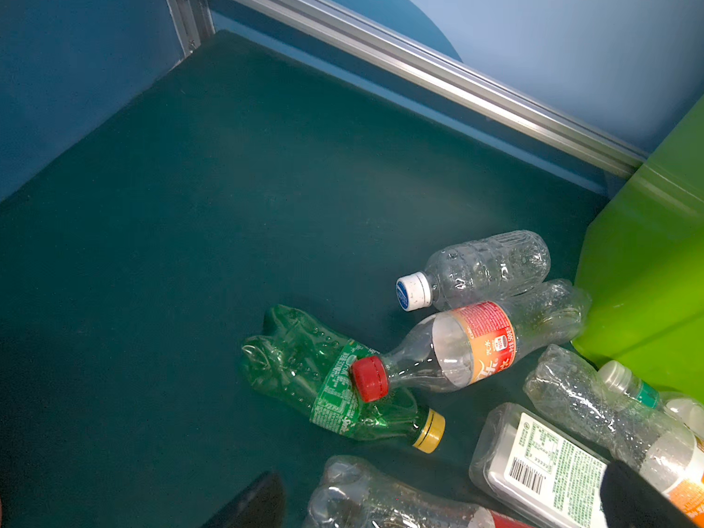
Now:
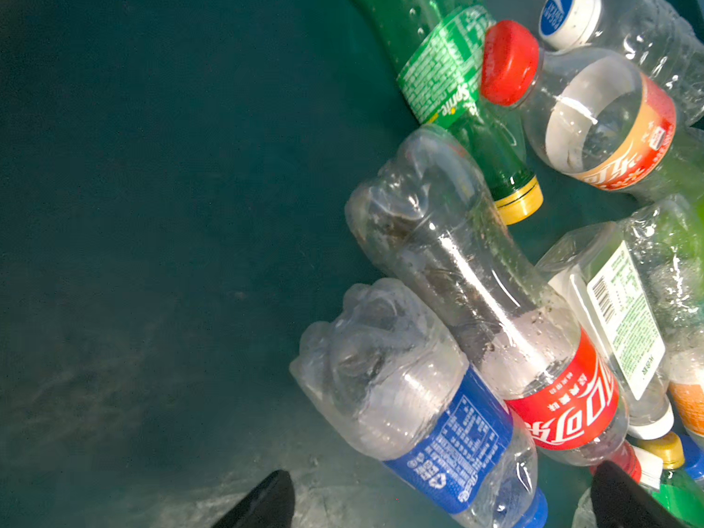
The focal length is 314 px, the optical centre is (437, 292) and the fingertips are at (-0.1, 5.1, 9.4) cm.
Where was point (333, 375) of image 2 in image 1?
out of view
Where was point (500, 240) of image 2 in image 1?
[411, 504]
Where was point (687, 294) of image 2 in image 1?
[608, 412]
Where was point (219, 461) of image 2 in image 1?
out of view
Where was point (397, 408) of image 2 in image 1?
out of view
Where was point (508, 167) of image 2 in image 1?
[408, 419]
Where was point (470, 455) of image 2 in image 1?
out of view
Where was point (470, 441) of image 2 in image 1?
out of view
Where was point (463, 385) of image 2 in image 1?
out of view
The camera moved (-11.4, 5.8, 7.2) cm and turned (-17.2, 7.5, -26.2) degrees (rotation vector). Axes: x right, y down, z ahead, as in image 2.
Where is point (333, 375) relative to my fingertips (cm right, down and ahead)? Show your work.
Match in image 1: out of view, so can't triangulate
Estimated depth ≈ 10.5 cm
Right of the camera ≈ -3.5 cm
Down from the camera ≈ 2.6 cm
From the fingertips = (right, down, depth) - fingertips = (-3.5, 2.6, 10.5) - (-0.1, 5.1, 9.4) = (-3.4, -2.5, 1.1) cm
If I closed now, would that point be between the fingertips? no
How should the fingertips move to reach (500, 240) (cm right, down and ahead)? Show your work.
Match in image 1: (411, 504)
Lens distortion: small
With the camera's turn undone = (411, 504) rotated by (17.2, -7.5, 26.2) degrees = (313, 357)
Disparity in x = 313 - 500 = -187 px
Pixels from centre = 313 - 437 = -124 px
Depth = (focal length × move right - pixels from centre × move ahead) / disparity = (314 × (-11.4) - (-124) × 7.2) / (-187) = (-3579.6 - (-892.8)) / (-187) = -2686.8 / (-187) = 14.4 cm
Right of the camera ≈ 2.9 cm
Down from the camera ≈ -2.2 cm
From the fingertips = (right, down, depth) - fingertips = (2.9, -2.2, 14.4) - (-0.1, 5.1, 9.4) = (3.0, -7.3, 5.0) cm
If I closed now, would that point be between the fingertips? no
